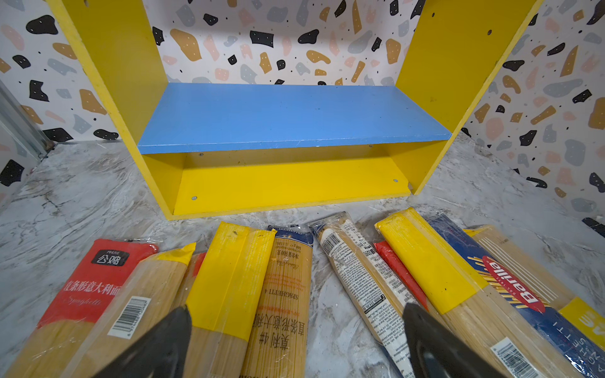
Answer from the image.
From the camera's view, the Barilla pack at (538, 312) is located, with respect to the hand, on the right.
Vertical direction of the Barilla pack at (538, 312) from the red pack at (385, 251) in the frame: down
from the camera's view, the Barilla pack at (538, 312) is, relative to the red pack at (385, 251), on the right.
